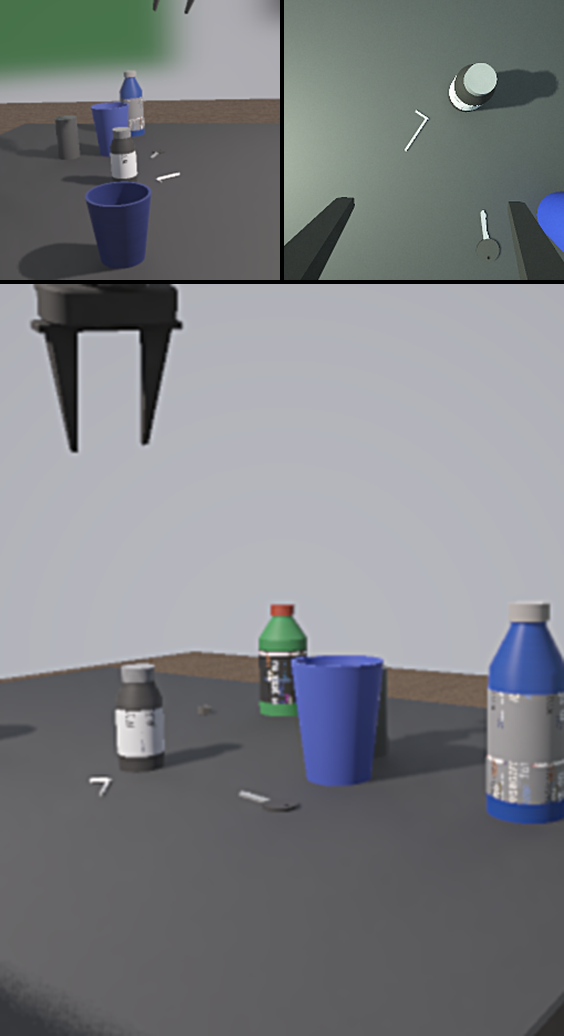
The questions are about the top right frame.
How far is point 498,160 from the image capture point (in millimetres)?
403

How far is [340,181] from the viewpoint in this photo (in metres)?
0.397

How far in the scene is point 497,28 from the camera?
1.340 ft

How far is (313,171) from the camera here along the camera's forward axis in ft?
1.300

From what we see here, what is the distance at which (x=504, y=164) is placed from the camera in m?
0.404

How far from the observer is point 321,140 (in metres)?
0.397

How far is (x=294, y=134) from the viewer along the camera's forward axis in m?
0.397
